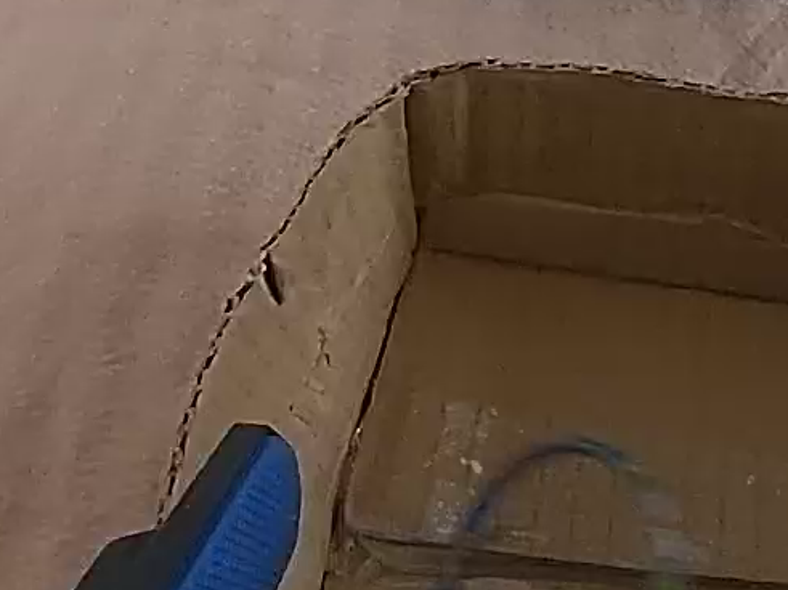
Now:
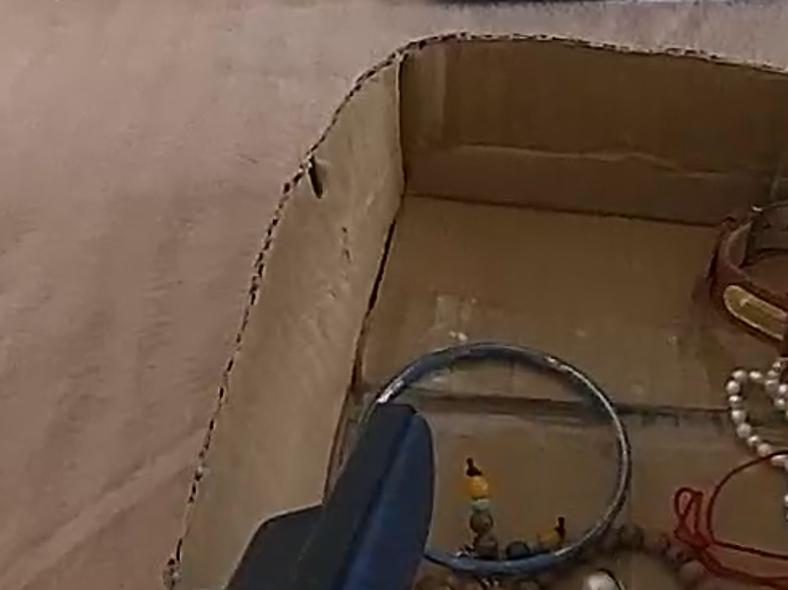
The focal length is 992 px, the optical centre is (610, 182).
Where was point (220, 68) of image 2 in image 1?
[208, 55]
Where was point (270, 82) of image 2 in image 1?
[266, 78]
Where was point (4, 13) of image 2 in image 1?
out of view
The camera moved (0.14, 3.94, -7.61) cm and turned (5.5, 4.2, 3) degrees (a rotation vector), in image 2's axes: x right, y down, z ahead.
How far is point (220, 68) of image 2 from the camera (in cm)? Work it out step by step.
In image 1: (208, 55)
Lens distortion: too large to triangulate
Depth ~ 36.2 cm
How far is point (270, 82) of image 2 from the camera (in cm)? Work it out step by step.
In image 1: (266, 78)
Lens distortion: too large to triangulate
Depth ~ 35.8 cm
